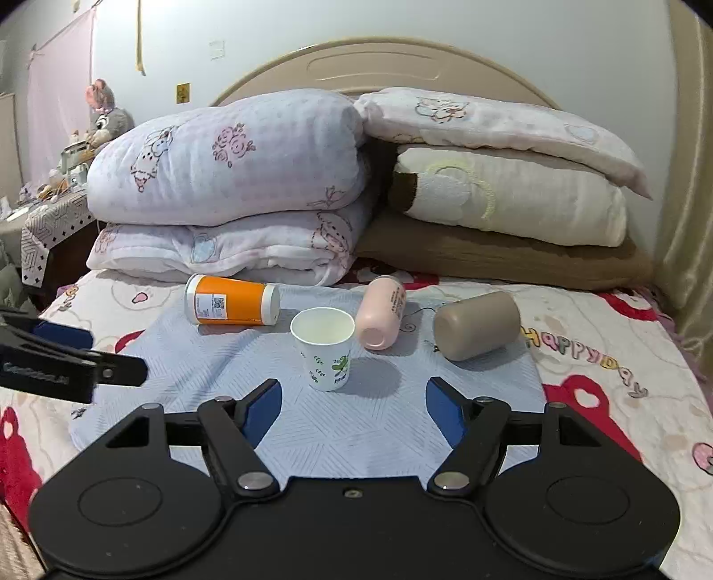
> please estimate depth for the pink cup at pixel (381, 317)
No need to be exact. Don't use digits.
forty-three centimetres
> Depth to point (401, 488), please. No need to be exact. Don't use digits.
six centimetres
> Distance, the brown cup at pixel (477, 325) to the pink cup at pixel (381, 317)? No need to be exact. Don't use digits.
twelve centimetres
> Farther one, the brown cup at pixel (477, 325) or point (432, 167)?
point (432, 167)
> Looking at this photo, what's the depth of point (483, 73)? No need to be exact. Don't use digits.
seventy-three centimetres
